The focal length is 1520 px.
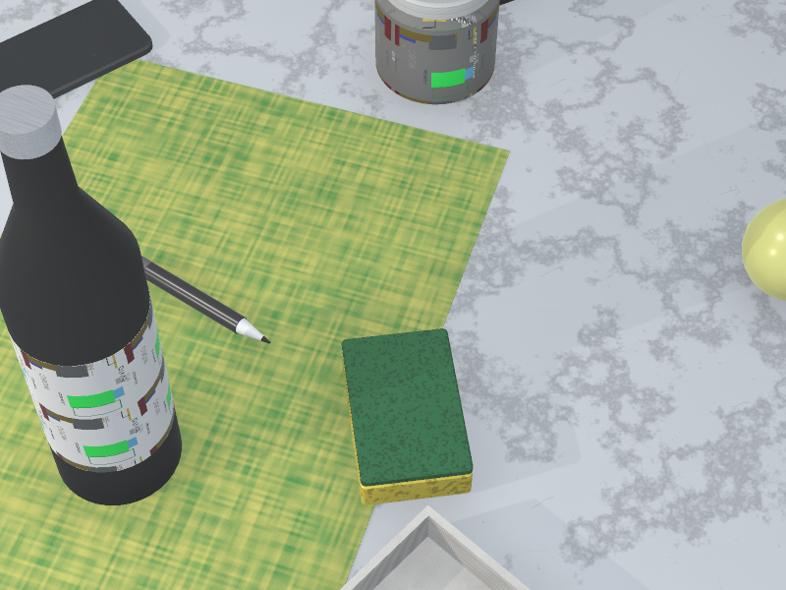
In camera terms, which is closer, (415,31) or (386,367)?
(386,367)

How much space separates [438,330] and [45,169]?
1.043 ft

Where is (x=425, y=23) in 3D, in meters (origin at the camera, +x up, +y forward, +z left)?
(0.184, 1.029, -0.022)

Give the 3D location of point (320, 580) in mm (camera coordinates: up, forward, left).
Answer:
(-164, 875, 41)

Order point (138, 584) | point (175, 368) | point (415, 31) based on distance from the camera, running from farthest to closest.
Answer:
point (415, 31) > point (175, 368) > point (138, 584)

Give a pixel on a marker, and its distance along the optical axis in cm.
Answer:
(200, 301), 97.7 cm

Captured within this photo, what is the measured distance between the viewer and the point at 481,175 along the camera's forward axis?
3.460 ft

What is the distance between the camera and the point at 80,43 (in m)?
1.120

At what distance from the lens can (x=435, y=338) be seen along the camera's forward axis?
93.8 cm

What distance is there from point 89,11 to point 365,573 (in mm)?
516

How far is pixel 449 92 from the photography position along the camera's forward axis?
107.9cm

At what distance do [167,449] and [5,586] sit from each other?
12.0 centimetres

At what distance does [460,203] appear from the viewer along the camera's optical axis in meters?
1.040

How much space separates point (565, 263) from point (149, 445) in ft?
1.014

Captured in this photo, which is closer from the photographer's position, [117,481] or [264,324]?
[117,481]

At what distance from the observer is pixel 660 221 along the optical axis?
1031mm

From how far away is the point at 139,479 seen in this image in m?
0.887

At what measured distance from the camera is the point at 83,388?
80.0 cm
